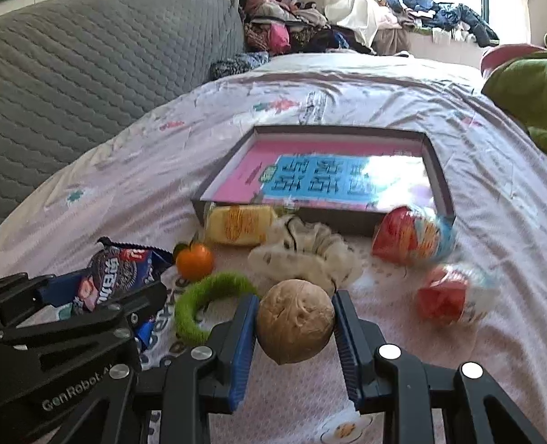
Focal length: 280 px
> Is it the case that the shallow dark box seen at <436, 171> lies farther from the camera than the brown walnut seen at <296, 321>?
Yes
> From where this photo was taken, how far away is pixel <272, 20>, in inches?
About 60.9 inches
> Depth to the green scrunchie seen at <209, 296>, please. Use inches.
About 9.2 inches
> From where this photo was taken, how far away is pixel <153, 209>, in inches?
About 14.2 inches
